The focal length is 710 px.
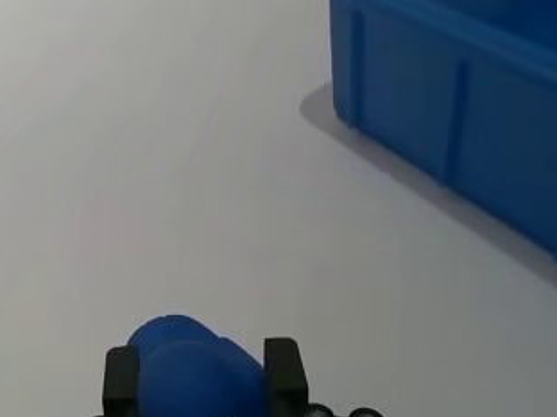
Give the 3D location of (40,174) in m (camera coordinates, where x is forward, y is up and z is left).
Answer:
(0.280, 0.013, 0.097)

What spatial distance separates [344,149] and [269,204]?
0.137ft

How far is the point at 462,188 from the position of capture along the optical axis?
260 mm

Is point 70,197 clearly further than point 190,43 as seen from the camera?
No

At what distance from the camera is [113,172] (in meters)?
0.279

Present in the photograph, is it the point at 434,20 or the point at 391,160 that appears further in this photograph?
the point at 391,160

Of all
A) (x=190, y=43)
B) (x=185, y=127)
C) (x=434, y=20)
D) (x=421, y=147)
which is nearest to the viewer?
(x=434, y=20)

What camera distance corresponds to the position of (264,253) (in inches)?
9.76

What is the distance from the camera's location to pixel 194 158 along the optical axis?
284 mm

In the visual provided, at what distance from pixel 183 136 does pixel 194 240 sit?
0.059 meters

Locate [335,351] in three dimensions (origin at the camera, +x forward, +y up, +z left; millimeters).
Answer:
(221, -42, -16)

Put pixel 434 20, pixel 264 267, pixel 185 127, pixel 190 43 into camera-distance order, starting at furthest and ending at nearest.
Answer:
pixel 190 43 > pixel 185 127 > pixel 264 267 > pixel 434 20

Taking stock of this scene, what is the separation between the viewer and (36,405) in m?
0.208

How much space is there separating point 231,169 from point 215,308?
2.64 inches

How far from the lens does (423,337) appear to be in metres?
0.224

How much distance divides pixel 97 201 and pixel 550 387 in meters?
0.161

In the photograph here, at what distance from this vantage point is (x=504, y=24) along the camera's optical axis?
0.337 metres

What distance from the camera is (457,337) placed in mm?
223

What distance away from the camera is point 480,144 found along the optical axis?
9.39 inches

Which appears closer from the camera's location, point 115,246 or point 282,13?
point 115,246

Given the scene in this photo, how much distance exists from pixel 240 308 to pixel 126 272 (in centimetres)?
4.3

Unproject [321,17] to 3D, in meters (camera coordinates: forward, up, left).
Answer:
(0.358, 0.097, -0.022)

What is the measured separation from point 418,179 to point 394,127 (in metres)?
0.021
